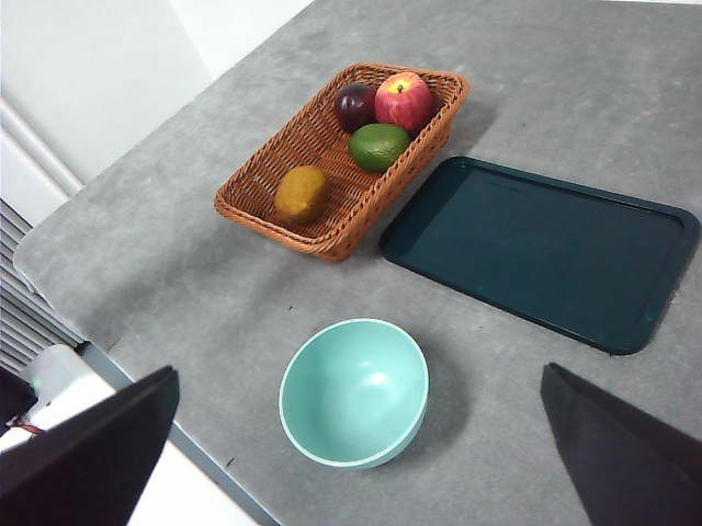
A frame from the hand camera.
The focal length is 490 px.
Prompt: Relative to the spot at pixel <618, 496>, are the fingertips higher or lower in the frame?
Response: Higher.

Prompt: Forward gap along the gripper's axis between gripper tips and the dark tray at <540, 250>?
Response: About 33.6 cm.

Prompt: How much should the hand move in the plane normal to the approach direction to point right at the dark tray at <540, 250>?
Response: Right by 17.0 cm, down by 8.8 cm.

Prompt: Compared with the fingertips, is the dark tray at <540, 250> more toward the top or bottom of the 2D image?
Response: Top.

